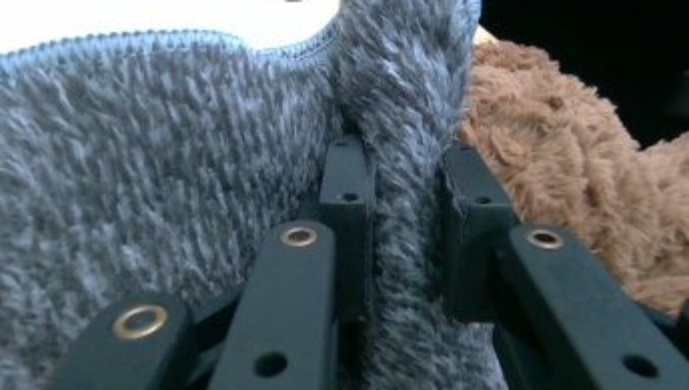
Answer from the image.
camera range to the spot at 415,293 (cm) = 9.2
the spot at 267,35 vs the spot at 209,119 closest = spot at 209,119
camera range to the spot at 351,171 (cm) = 9.4
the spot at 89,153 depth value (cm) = 9.3
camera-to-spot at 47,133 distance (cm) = 9.1
